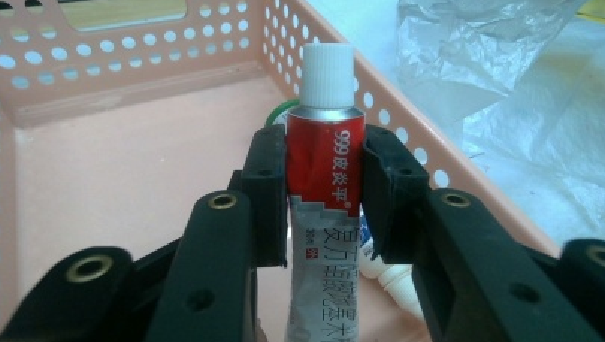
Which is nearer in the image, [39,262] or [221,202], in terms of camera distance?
[221,202]

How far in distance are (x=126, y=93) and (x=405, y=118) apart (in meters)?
0.22

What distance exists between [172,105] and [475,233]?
24.6cm

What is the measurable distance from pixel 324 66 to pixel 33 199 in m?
0.20

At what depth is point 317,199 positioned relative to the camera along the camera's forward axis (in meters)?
0.10

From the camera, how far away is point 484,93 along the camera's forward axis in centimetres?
31.1

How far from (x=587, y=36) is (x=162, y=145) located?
1.700 ft

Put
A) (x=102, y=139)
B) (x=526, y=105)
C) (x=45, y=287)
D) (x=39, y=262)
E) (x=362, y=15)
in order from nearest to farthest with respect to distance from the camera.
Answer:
(x=45, y=287) < (x=39, y=262) < (x=102, y=139) < (x=526, y=105) < (x=362, y=15)

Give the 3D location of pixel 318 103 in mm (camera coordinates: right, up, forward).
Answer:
(5, 18, 89)

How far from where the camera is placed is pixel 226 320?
0.05 metres

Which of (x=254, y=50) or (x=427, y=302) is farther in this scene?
(x=254, y=50)

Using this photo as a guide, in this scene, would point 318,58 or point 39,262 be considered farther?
point 39,262

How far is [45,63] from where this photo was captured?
0.23 metres

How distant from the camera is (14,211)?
0.611 ft

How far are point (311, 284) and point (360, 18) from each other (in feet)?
1.17

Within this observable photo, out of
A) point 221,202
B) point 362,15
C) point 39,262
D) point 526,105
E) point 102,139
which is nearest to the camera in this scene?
point 221,202

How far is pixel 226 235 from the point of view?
64 millimetres

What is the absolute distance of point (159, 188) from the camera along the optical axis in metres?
0.21

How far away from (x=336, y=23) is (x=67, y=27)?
0.844ft

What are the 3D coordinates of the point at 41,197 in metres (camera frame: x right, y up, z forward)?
(-0.159, -0.016, 0.197)

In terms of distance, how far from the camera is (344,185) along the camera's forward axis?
9.6 centimetres

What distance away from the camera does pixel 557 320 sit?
45 mm

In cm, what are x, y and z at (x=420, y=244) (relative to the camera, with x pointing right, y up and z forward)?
(2.9, -1.8, 7.9)
